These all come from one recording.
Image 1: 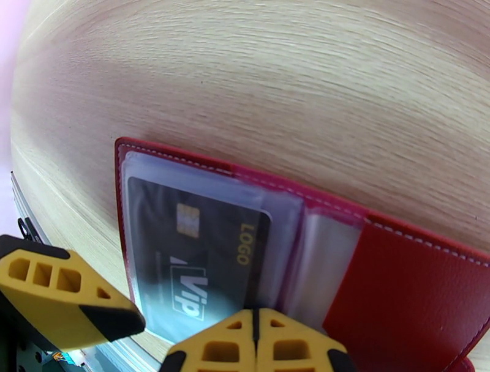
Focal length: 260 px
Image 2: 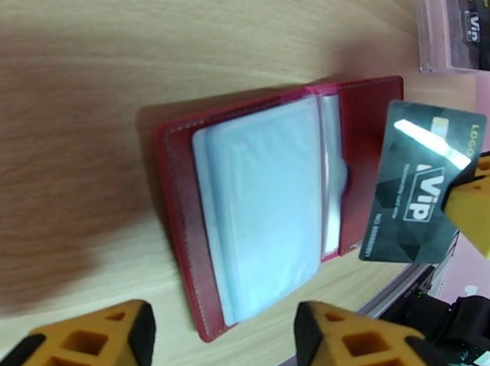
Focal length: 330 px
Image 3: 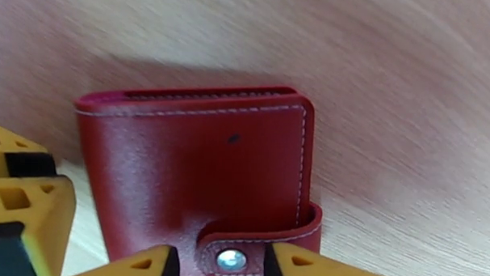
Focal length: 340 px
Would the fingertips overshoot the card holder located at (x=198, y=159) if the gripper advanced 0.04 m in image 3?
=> yes
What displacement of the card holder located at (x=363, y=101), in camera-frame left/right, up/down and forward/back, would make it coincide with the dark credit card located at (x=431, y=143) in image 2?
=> right: 0.018 m, down: 0.024 m, back: 0.039 m
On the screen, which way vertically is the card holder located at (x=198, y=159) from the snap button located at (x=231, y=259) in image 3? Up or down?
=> up
